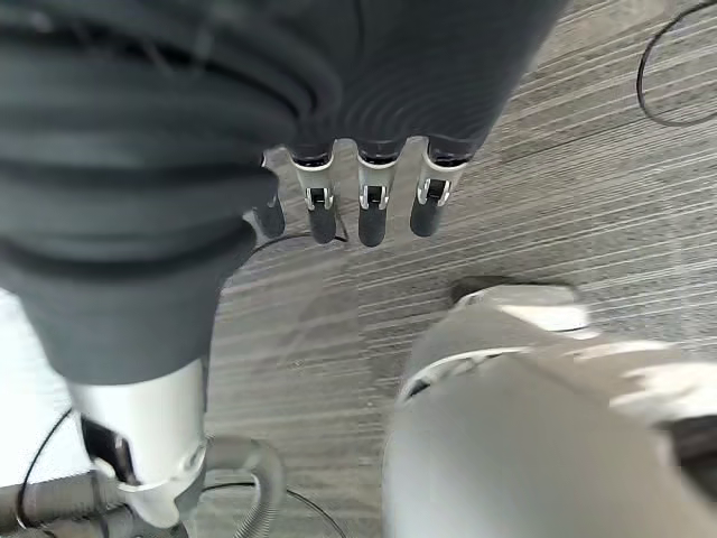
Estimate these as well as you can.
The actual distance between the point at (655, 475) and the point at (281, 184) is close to 73 cm.
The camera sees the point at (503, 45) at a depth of 7 cm.
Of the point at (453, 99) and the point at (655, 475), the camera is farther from the point at (655, 475).
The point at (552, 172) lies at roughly 57 cm from the camera.
